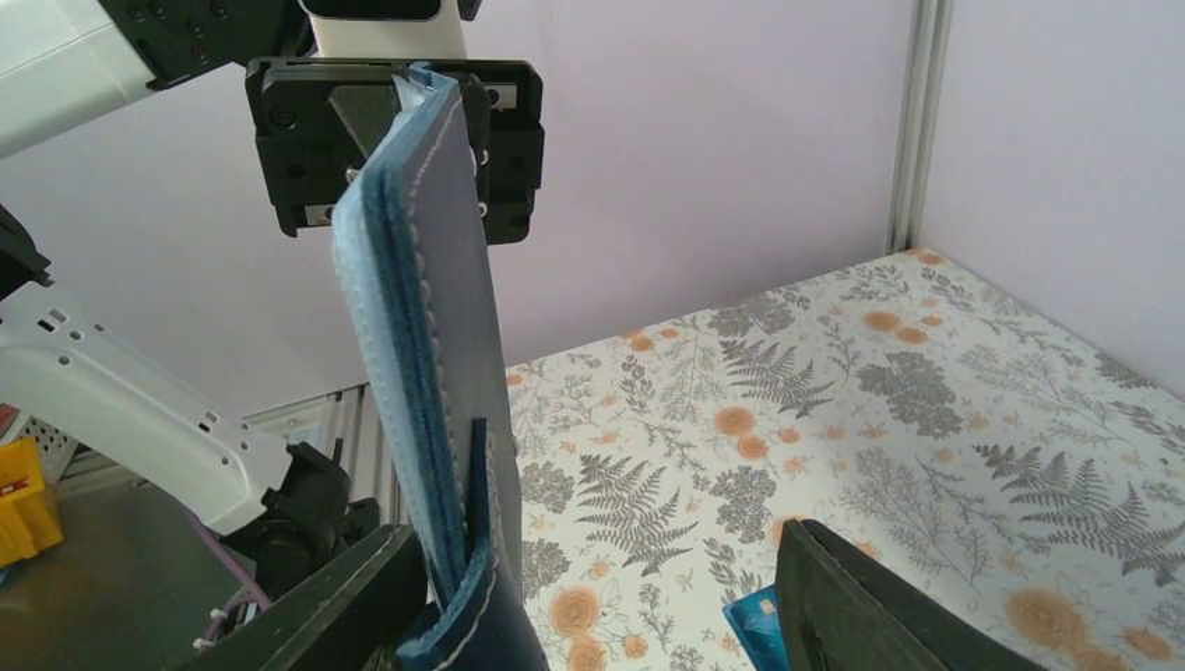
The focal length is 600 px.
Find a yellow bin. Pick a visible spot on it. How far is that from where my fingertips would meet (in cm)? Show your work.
Where the fingertips would meet: pixel (607, 554), depth ≈ 9.5 cm
Yellow bin: pixel (31, 524), depth ≈ 61.5 cm
Ahead = object depth - fingertip depth = 61.5 - 9.5 = 52.0 cm
Right of the fingertips ≈ -58.5 cm
Down from the fingertips ≈ 15.6 cm
Straight-line distance = √(ahead² + right² + down²) = √(52.0² + (-58.5)² + 15.6²) = 79.8 cm
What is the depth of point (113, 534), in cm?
64.1
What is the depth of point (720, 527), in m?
0.524
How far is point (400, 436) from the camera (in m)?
0.064
